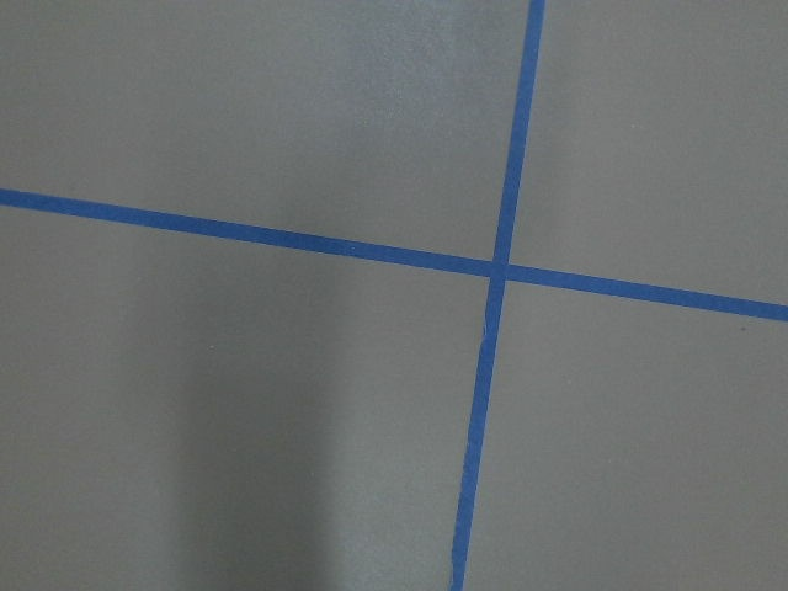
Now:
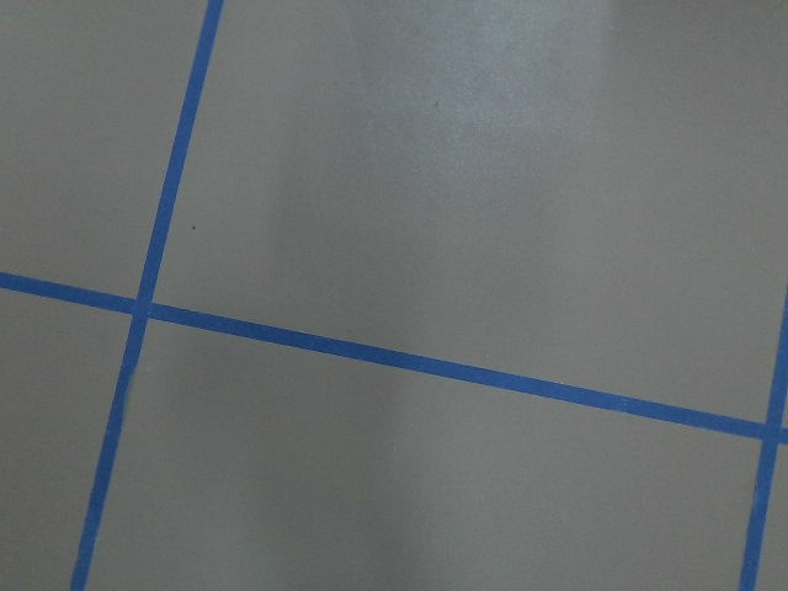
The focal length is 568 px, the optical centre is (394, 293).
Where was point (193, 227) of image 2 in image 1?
out of view
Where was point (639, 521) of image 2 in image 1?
[371, 363]
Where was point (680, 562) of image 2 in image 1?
[413, 401]
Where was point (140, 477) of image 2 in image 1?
out of view
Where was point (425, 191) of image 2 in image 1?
[145, 43]
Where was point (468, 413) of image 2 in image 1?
[197, 265]
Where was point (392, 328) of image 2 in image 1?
[115, 183]
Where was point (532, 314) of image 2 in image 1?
[258, 164]
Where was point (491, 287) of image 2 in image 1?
[216, 138]
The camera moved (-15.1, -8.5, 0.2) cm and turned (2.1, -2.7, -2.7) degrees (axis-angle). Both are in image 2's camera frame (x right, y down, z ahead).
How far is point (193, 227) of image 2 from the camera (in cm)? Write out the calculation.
Same point in image 1: out of view, so can't triangulate
Depth by eye ≈ 36.5 cm
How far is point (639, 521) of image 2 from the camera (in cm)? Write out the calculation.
Same point in image 1: (371, 363)
Lens distortion: small
Corrected for the turn = (371, 363) rotated by (-2.1, 2.7, 2.7) degrees = (394, 384)
Parallax in x = 394 - 639 = -245 px
Pixels from centre = 394 - 394 = 0 px
Depth = (focal length × move right - pixels from centre × move ahead) / parallax = (568 × (-15.1) - 0 × 0.2) / (-245) = (-8576.8 - 0) / (-245) = -8576.8 / (-245) = 35.0 cm
